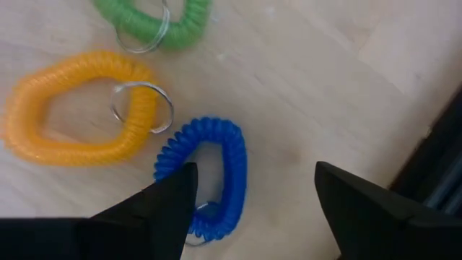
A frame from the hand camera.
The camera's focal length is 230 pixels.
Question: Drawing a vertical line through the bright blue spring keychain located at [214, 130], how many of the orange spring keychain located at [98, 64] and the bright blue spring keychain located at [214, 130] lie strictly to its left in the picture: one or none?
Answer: one

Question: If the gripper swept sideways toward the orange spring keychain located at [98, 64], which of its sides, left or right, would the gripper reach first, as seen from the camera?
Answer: right

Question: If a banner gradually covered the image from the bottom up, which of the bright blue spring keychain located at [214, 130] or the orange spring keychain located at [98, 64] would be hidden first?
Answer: the bright blue spring keychain

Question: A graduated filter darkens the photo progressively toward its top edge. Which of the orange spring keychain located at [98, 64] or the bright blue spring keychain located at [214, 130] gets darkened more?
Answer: the orange spring keychain

